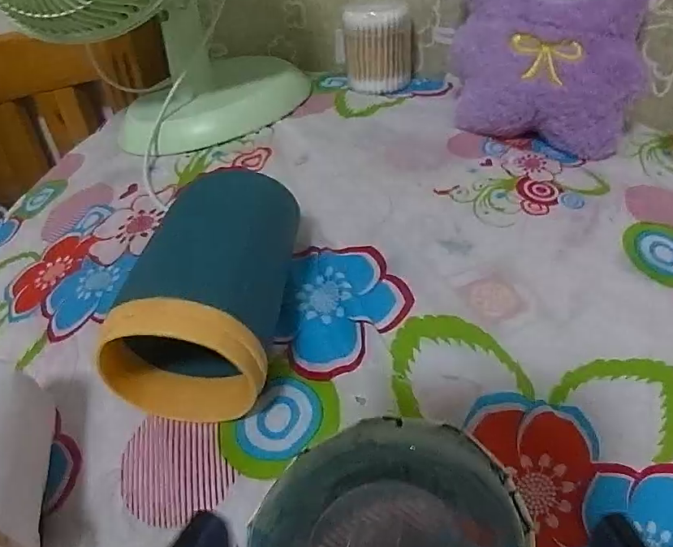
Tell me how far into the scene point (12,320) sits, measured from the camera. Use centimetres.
26.0 cm
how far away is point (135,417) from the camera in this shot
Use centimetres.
19.7 cm
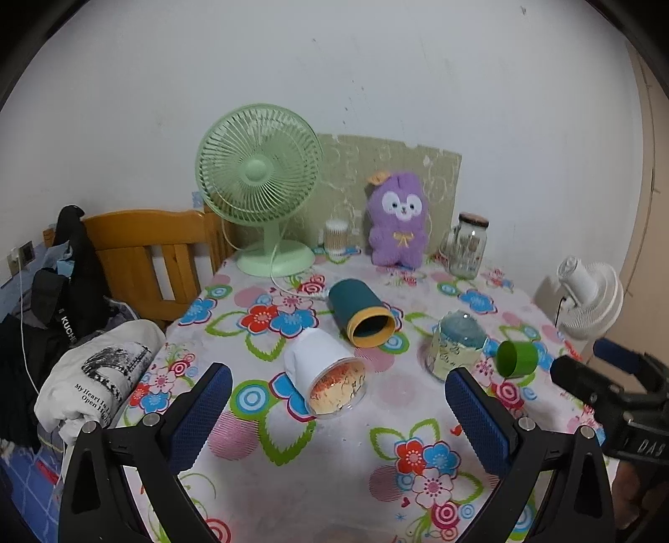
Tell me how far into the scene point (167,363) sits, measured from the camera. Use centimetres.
28.0 cm
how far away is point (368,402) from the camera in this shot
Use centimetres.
26.5 cm
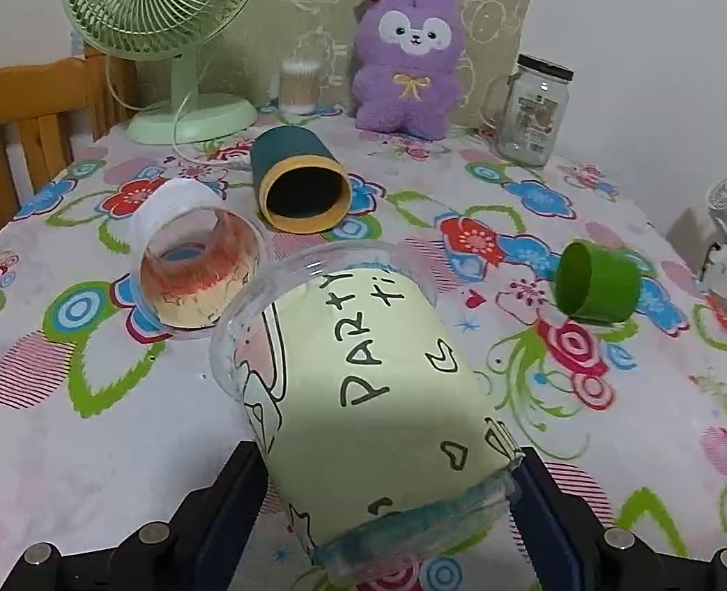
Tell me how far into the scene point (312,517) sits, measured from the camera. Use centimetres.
8.4 cm
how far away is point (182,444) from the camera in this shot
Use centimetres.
17.3 cm
